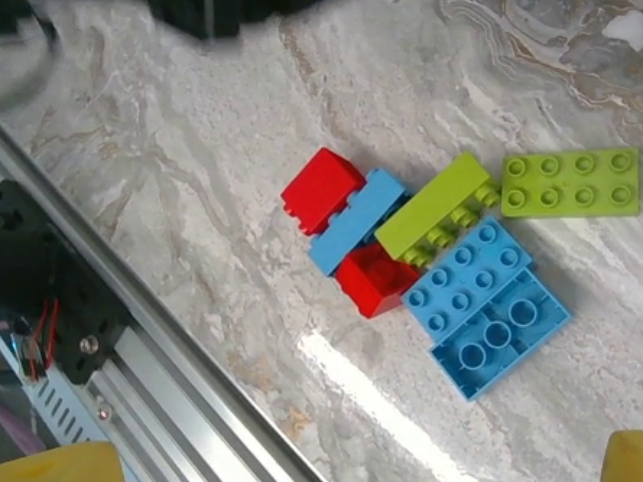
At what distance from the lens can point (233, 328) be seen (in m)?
0.370

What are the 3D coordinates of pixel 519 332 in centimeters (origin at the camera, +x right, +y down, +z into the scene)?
(9.6, 4.5, 26.8)

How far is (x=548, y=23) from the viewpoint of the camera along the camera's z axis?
0.294 metres

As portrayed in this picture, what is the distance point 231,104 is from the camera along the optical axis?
39.8 cm

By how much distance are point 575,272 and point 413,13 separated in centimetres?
17.9

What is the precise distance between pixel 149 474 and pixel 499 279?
0.276 metres

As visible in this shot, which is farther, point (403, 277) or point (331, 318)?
point (331, 318)

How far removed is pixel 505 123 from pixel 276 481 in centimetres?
24.7

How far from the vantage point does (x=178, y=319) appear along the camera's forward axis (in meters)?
0.397

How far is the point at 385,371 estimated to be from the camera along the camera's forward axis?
31.3cm

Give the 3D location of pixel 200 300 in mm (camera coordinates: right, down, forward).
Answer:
(-82, 41, 388)

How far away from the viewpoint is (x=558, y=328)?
0.249 metres

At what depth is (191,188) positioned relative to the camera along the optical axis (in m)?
0.406

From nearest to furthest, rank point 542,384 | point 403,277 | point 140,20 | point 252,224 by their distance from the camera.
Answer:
point 542,384 < point 403,277 < point 252,224 < point 140,20

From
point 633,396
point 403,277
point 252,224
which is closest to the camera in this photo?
point 633,396

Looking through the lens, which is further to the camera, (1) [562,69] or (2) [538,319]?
(1) [562,69]

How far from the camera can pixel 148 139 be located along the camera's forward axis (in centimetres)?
43.5

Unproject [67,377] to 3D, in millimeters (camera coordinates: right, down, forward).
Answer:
(-189, 102, 430)

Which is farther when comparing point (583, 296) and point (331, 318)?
point (331, 318)

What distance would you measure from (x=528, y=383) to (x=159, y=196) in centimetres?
28.5

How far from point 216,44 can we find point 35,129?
1.409 feet

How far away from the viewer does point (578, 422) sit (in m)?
0.260

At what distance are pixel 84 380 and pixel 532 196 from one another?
1.112 ft
